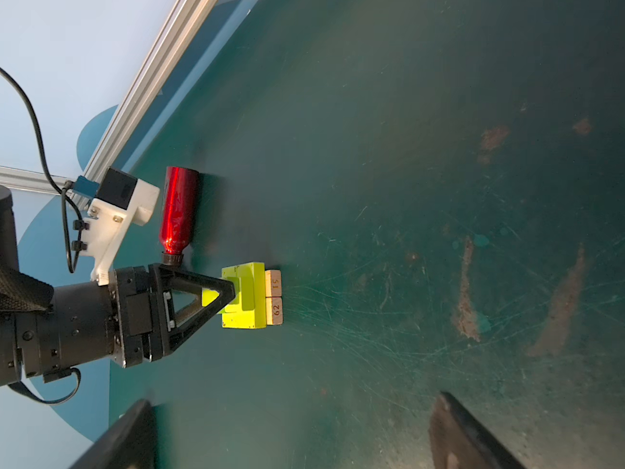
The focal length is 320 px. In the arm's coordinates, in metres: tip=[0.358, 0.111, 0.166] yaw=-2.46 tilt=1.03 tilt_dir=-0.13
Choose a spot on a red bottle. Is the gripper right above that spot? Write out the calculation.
Red bottle: pixel (183, 179)
Spot straight below the gripper: (473, 355)
Gap right in the image ~ -0.345 m
Gap up in the image ~ 0.191 m
Image right, in the arm's axes = (cos(yaw), sin(yaw)) = (cos(-2.46), sin(-2.46)) = (-0.777, -0.630)
Image up, in the arm's axes = (-sin(yaw), cos(yaw)) = (0.630, -0.777)
Move = gap right * image right + gap up * image up = -0.345 * (-0.777, -0.630) + 0.191 * (0.630, -0.777) = (0.388, 0.069) m
Goal = tip + move = (0.358, 0.111) + (0.388, 0.069) = (0.746, 0.180) m
Length of the move = sqrt(0.388**2 + 0.069**2) = 0.394 m
Lined up (within 0.02 m)? 0.394 >= 0.02, so no
